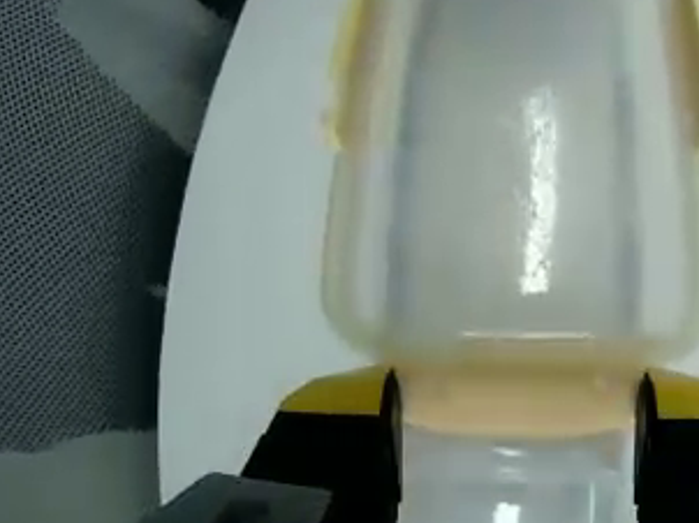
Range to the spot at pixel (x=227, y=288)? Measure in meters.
Approx. 0.253 m
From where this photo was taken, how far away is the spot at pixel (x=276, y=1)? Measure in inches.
Approx. 10.9 in
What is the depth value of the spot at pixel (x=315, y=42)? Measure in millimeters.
Approx. 261 mm
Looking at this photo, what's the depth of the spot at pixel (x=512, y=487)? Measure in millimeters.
Approx. 195 mm
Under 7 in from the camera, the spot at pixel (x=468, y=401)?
Yes
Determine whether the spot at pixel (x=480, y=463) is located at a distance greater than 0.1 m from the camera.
Yes
